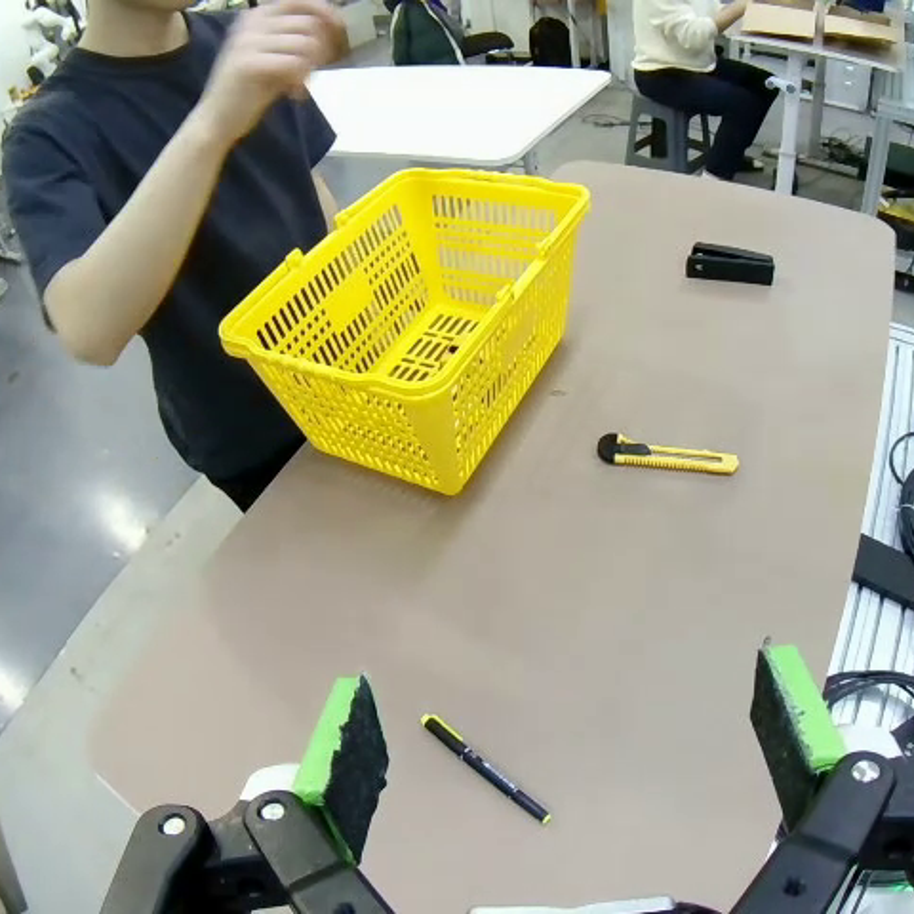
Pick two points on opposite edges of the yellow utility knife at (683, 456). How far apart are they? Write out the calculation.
Actual size ≈ 14.5 cm
Opposite edges: (598, 446), (738, 464)
Size in pixels = sqrt((738 - 598)^2 + (464 - 446)^2) = 141 px
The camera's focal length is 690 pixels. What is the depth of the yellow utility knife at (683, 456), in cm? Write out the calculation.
Distance from the camera = focal length * actual size / size in pixels = 690 * 14.5 / 141 = 71.0 cm
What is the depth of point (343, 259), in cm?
72.8
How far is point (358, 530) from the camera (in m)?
0.68
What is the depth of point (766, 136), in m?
3.05
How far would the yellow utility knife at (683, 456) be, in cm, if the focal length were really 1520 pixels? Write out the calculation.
Distance from the camera = focal length * actual size / size in pixels = 1520 * 14.5 / 141 = 156.3 cm
